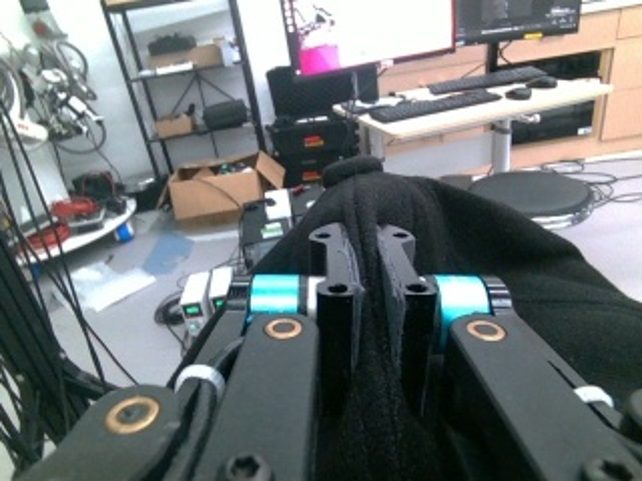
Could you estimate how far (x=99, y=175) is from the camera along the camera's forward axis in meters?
2.670

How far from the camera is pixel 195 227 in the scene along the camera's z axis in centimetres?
247.1

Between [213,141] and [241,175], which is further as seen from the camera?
[213,141]

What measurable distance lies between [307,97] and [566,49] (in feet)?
4.849

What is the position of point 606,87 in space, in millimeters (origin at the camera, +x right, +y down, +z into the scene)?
(949, -510, 1447)

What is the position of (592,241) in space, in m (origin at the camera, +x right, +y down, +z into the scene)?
(1.150, 0.004, 1.848)

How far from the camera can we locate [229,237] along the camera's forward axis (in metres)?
2.288

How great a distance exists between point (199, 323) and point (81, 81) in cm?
177.7

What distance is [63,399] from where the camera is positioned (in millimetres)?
996

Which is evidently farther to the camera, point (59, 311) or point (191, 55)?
point (191, 55)

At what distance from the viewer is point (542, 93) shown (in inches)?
58.99

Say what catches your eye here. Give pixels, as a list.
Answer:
- black cap [448, 219]

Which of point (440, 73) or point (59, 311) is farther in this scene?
point (440, 73)

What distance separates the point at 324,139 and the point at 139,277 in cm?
133.9

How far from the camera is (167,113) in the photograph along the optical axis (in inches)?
111.31

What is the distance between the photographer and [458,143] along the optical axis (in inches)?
73.98

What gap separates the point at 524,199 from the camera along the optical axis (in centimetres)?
111.5

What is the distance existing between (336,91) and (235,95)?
0.657 m
